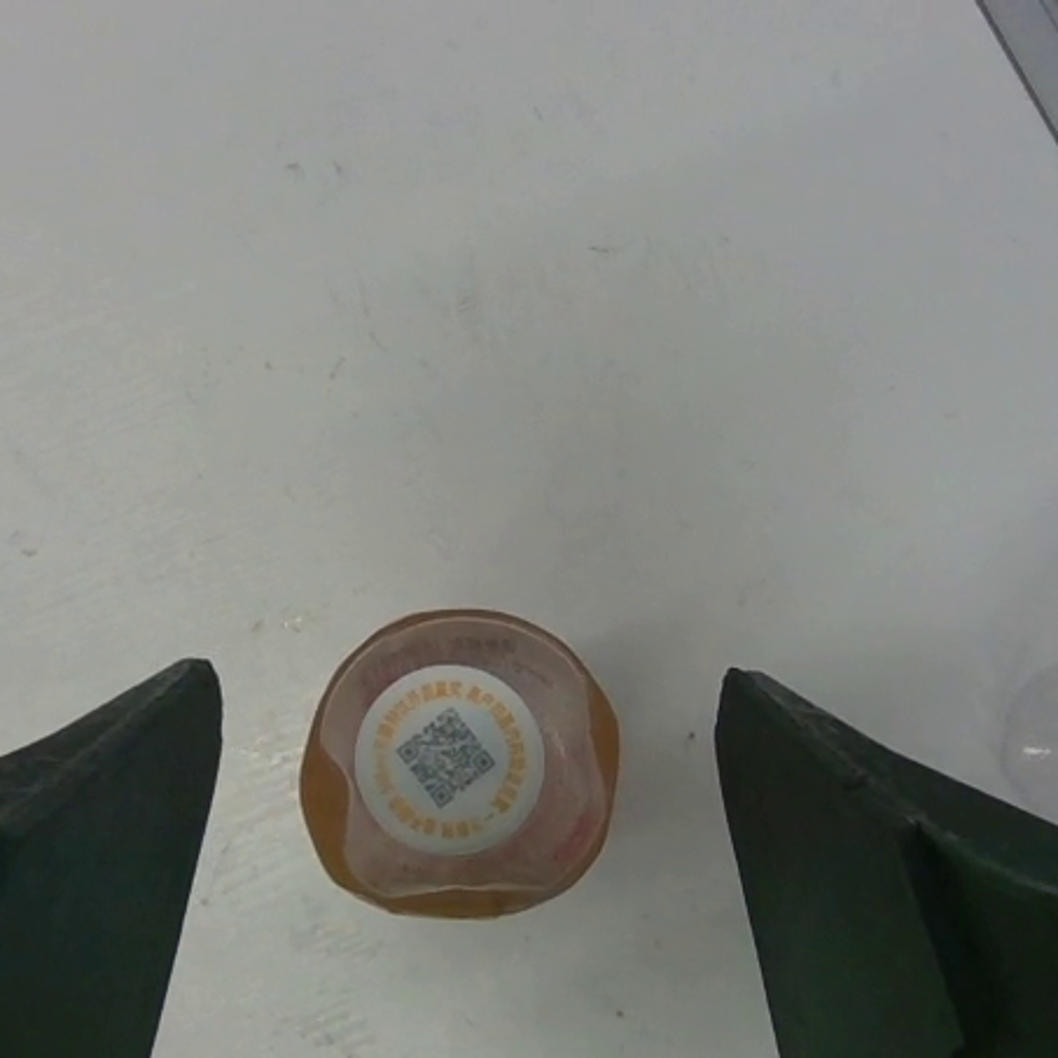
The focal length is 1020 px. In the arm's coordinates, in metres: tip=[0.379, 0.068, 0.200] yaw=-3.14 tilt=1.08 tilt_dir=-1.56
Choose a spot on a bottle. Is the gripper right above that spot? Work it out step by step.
Bottle: at (461, 741)
Going straight down, the gripper lands at: (467, 688)
Gap right in the image: about -0.001 m
Gap up in the image: about -0.008 m
Image right, in the arm's axes = (cos(yaw), sin(yaw)) = (cos(-3.14), sin(-3.14)) = (-1.000, -0.002)
Image up, in the arm's axes = (-sin(yaw), cos(yaw)) = (0.002, -1.000)
Move = gap right * image right + gap up * image up = -0.001 * (-1.000, -0.002) + (-0.008) * (0.002, -1.000) = (0.001, 0.008) m
Target = tip + move = (0.379, 0.068) + (0.001, 0.008) = (0.380, 0.076) m
Length of the move = sqrt(0.001^2 + 0.008^2) = 0.008 m
Lined up (within 0.02 m)? 0.008 < 0.02, so yes
